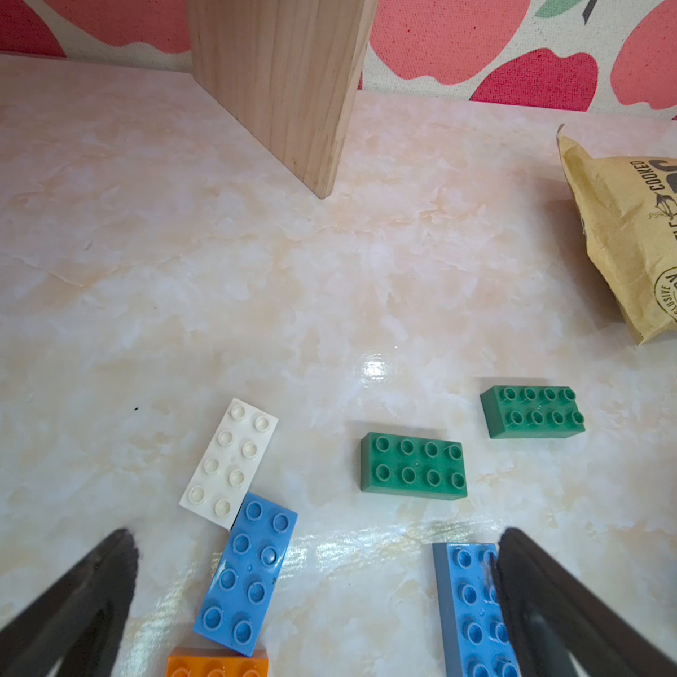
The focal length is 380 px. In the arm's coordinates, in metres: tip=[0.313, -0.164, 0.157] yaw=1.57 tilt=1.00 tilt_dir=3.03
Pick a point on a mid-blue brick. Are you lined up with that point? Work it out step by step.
Mid-blue brick: at (245, 579)
Where the gripper would land, going straight down: (279, 556)
Error right in the picture ≈ -0.017 m
Error up in the picture ≈ -0.010 m
Picture right, in the arm's axes = (cos(yaw), sin(yaw)) = (cos(1.57), sin(1.57)) = (0.001, 1.000)
Picture up, in the arm's axes = (-sin(yaw), cos(yaw)) = (-1.000, 0.001)
Move = error right · picture right + error up · picture up = -0.017 · (0.001, 1.000) + (-0.010) · (-1.000, 0.001) = (0.010, -0.017) m
New position = tip + move = (0.313, -0.164) + (0.010, -0.017) = (0.323, -0.181) m
Distance to move = √(0.010² + (-0.017)²) = 0.01972 m
Lined up (within 0.02 m)? 0.01972 < 0.02, so yes
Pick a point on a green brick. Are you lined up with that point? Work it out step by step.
Green brick: at (414, 466)
Where the gripper would land, going straight down: (279, 556)
Error right in the picture ≈ 0.082 m
Error up in the picture ≈ 0.046 m
Picture right, in the arm's axes = (cos(yaw), sin(yaw)) = (cos(1.57), sin(1.57)) = (0.001, 1.000)
Picture up, in the arm's axes = (-sin(yaw), cos(yaw)) = (-1.000, 0.001)
Move = error right · picture right + error up · picture up = 0.082 · (0.001, 1.000) + 0.046 · (-1.000, 0.001) = (-0.046, 0.082) m
New position = tip + move = (0.313, -0.164) + (-0.046, 0.082) = (0.267, -0.082) m
Distance to move = √((-0.046)² + 0.082²) = 0.094 m
Lined up (within 0.02 m)? 0.094 ≥ 0.02, so no
